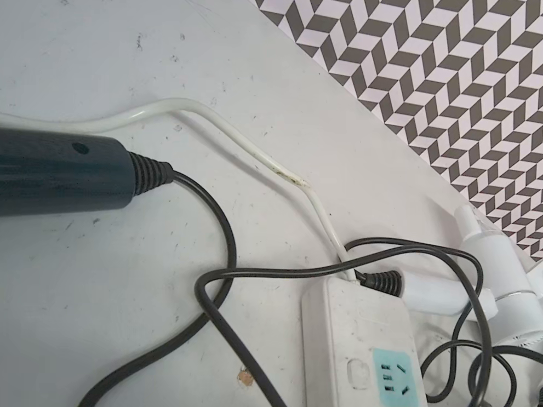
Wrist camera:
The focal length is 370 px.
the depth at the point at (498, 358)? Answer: The distance between the lens and the point at (498, 358) is 327 mm.
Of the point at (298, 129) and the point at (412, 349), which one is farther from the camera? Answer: Between the point at (412, 349) and the point at (298, 129), the one lying at greater depth is the point at (298, 129).
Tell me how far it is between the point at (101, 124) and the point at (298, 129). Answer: The Euclidean distance from the point at (101, 124) to the point at (298, 129) measures 182 mm.
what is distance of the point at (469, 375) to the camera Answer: The scene depth at the point at (469, 375) is 297 mm.
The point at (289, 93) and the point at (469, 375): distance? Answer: The point at (289, 93) and the point at (469, 375) sit about 321 mm from each other.
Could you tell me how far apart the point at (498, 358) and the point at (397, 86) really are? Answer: The 3D distance between the point at (498, 358) and the point at (397, 86) comes to 341 mm.
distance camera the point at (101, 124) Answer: The estimated depth of the point at (101, 124) from the camera is 251 mm.
